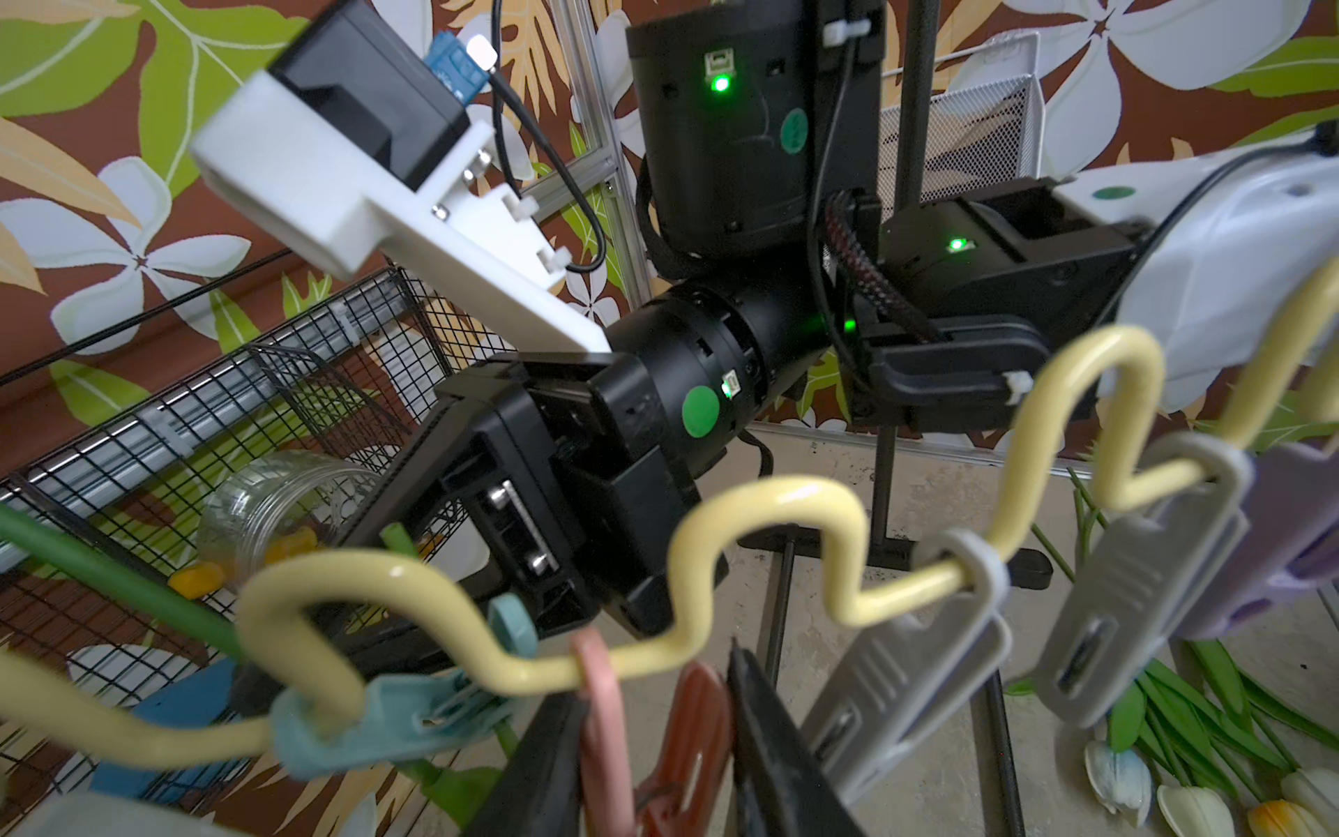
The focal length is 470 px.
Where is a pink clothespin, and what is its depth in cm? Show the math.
Pixel: (681, 777)
Edge pixels: (661, 745), (726, 766)
Apparent span = √((726 - 661)² + (766 - 745)²) = 68 px
Actual span ≈ 1.2 cm
Depth = focal length × actual span / apparent span = 470 × 1.2 / 68 = 8.3 cm
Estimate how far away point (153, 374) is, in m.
0.282
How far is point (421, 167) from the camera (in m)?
0.106
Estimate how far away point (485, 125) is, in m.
0.110
